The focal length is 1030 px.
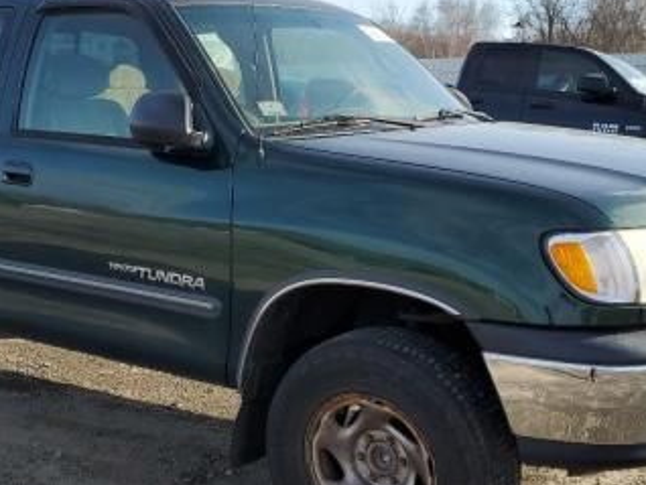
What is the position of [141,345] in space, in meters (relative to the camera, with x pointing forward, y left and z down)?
(3.95, 0.71, 0.40)

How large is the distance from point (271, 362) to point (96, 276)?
0.84m

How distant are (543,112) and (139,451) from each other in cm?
742

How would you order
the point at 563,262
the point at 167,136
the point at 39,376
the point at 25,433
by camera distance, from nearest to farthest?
the point at 563,262, the point at 167,136, the point at 25,433, the point at 39,376

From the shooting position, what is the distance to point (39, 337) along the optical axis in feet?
14.3

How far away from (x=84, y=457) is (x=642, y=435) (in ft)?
8.36

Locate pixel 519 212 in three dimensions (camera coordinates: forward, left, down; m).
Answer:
(3.08, -0.57, -0.09)

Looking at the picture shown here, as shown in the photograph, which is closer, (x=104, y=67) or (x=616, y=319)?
(x=616, y=319)

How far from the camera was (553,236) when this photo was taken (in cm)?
303

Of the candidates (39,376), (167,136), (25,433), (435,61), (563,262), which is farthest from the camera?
(435,61)

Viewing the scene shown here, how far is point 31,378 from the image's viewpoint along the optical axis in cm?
573

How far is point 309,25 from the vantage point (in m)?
4.45

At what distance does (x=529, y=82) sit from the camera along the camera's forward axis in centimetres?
1110

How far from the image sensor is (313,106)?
4.05 metres

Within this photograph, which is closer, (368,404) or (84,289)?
(368,404)

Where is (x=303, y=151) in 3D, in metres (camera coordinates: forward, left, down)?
(3.52, 0.07, -0.31)

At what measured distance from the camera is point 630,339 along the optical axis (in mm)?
3004

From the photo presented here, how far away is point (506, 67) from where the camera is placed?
37.0 ft

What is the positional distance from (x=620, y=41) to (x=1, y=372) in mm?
49378

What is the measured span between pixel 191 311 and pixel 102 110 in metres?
0.92

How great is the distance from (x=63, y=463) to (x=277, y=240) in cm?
173

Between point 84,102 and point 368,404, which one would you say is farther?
point 84,102

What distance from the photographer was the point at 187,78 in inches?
149
